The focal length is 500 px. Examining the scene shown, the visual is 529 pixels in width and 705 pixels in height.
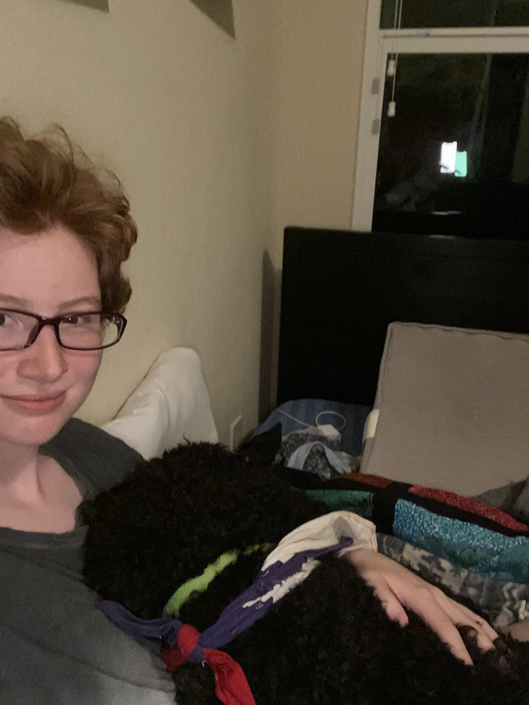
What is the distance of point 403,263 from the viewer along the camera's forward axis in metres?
1.88

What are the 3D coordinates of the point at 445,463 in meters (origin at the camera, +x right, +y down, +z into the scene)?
(0.56, 0.34, 1.54)

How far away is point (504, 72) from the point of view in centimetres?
184

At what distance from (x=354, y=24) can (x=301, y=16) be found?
0.21m

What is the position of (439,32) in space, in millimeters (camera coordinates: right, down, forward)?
(640, -1171, 1835)

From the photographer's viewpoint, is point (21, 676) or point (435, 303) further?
point (435, 303)

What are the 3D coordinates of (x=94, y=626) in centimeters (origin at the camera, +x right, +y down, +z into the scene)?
(-21, 33, 61)

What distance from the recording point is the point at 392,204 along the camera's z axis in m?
2.06

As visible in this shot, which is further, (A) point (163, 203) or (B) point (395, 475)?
(B) point (395, 475)

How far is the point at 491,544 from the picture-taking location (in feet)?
3.43

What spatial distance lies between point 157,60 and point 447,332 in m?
1.22

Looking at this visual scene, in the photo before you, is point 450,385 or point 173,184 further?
point 450,385

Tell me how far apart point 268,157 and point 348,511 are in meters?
1.47

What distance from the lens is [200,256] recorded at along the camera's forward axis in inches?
55.1

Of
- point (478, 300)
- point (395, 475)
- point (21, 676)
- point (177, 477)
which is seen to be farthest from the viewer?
point (478, 300)

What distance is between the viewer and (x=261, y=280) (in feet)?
6.79

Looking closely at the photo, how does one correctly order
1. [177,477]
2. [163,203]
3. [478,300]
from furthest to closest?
[478,300] → [163,203] → [177,477]

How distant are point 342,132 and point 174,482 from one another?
1.72 metres

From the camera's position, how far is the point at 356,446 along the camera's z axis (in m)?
1.93

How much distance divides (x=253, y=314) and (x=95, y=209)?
1373 millimetres

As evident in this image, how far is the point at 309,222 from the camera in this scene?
84.9 inches

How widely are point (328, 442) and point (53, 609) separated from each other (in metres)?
1.32

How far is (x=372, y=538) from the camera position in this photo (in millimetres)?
898
